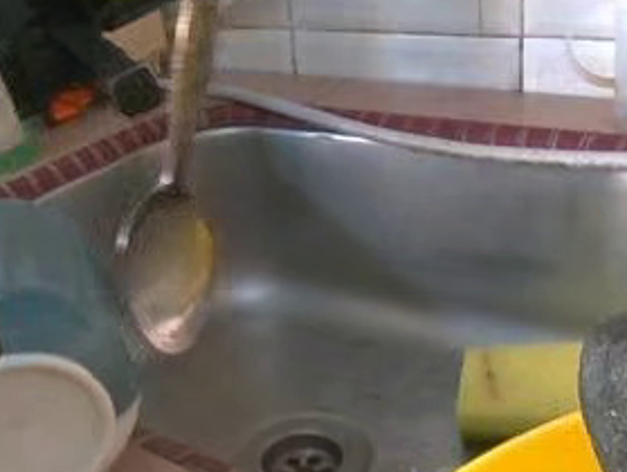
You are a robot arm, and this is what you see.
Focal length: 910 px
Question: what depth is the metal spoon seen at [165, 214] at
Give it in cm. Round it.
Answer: Depth: 31 cm.

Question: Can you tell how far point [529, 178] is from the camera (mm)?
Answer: About 546 mm from the camera.

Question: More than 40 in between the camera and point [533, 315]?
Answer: no

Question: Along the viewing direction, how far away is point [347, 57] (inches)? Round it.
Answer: Looks like 28 in.

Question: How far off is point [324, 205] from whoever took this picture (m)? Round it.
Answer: 0.65 m.

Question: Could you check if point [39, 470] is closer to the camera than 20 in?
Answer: yes

